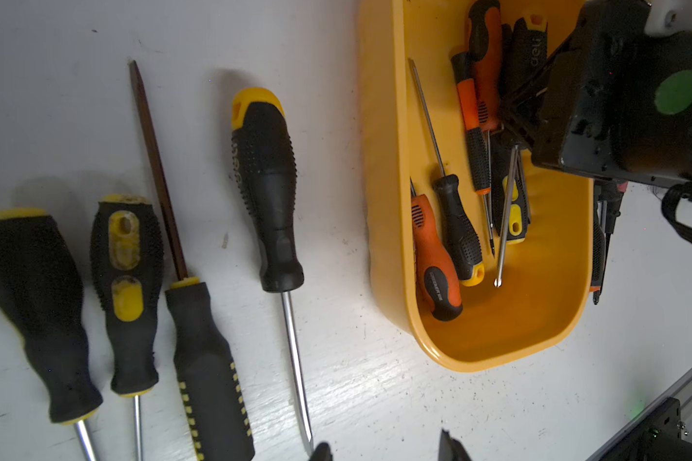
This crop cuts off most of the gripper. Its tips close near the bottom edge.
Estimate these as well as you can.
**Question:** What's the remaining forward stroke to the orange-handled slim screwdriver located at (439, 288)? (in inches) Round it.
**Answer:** 5

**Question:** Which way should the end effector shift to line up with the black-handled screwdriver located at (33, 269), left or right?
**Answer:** left

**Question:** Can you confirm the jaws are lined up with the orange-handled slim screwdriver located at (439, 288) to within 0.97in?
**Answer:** no

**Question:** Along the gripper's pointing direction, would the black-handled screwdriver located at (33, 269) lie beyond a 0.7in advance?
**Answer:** yes

